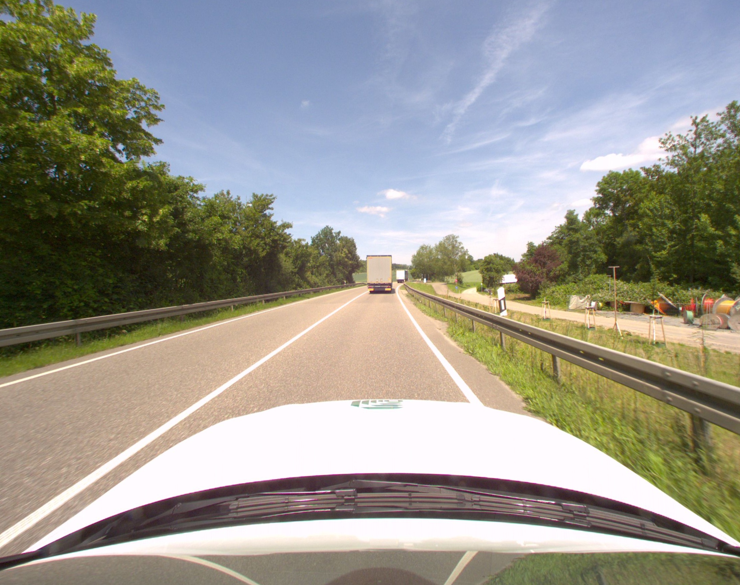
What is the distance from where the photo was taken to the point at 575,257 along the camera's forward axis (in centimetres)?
4868

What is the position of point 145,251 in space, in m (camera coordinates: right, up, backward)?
(-9.72, 1.77, -13.87)

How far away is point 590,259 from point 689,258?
482 inches

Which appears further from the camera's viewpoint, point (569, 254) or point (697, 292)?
point (569, 254)

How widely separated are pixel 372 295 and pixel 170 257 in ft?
57.2

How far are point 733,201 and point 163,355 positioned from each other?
44505 millimetres

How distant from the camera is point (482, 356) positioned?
5.97m

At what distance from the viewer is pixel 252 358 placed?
6.44 m

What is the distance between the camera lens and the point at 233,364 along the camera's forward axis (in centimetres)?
603

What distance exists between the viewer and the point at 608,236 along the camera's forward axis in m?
56.9

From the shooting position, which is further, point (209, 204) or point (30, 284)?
point (209, 204)

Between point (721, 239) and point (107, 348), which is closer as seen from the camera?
point (107, 348)

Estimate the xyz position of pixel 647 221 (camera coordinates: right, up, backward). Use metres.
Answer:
(33.83, 8.53, -38.47)

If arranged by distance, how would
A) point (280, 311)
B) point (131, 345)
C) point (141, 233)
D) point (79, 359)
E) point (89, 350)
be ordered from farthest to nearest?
point (280, 311) → point (141, 233) → point (131, 345) → point (89, 350) → point (79, 359)

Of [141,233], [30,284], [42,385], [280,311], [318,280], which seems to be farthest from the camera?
[318,280]

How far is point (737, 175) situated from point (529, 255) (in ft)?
113

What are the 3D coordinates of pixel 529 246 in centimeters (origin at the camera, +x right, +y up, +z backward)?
(3114, 899, -6229)

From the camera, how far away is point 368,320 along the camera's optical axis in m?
12.0

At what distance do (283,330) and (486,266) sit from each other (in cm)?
6986

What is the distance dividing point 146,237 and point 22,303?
373 cm

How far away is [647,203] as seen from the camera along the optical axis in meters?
38.9

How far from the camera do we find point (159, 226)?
11559 mm

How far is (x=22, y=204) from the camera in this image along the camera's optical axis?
8194 millimetres
